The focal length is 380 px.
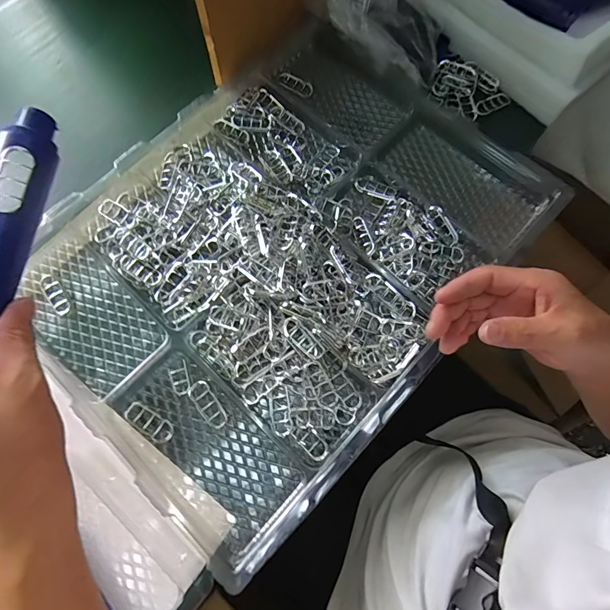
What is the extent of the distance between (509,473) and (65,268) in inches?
21.11

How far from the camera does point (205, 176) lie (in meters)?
0.471

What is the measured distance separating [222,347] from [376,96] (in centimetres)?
38.8

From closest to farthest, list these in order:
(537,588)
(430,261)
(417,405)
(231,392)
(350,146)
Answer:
(537,588)
(231,392)
(430,261)
(350,146)
(417,405)

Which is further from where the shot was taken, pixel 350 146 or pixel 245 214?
pixel 350 146

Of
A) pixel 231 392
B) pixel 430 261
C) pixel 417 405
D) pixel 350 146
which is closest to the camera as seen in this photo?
pixel 231 392

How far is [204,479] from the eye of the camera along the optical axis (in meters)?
0.380

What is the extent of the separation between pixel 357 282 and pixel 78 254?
1.077ft

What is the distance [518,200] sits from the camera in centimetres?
46.7

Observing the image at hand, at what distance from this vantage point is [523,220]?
46.4 cm

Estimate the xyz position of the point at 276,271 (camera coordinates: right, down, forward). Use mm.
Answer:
(-30, -36, 404)

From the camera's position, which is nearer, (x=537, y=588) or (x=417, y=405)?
(x=537, y=588)

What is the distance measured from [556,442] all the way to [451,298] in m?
0.306

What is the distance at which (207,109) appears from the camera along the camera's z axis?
50.2cm

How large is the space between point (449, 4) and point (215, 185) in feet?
1.289

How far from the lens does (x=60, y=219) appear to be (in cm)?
44.3

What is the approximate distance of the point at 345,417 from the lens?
394 millimetres

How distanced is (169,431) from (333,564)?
366mm

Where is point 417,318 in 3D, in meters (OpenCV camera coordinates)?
(0.125, 0.014, 0.424)

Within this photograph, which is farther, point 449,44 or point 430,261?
point 449,44

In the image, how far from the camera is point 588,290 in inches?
36.20

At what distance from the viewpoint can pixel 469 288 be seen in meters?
0.309

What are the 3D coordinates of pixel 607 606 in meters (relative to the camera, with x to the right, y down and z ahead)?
(0.206, 0.205, 0.259)
